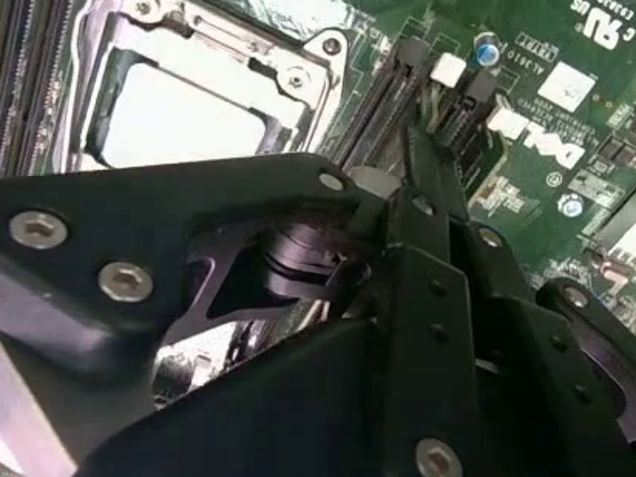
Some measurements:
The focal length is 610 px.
Please tell me the depth of the socket seen at (198, 93) as seen from the camera.

18.1 cm

I want to know how far the spot at (601, 40) is from the camera.

16.2 cm

which is nearer, the spot at (23, 255) or the spot at (337, 82)

the spot at (23, 255)

For this image, determine the depth of the spot at (550, 221).

20.0 cm

depth from camera for the spot at (499, 439)

8.0 cm

please estimate depth for the spot at (159, 0)

16.8 cm

the depth at the spot at (31, 70)?

19.0 cm

